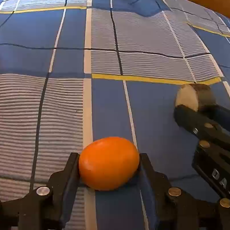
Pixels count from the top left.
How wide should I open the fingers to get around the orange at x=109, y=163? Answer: 4 centimeters
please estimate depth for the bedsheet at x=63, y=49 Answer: 20 centimeters
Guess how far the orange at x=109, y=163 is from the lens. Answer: 10 centimeters
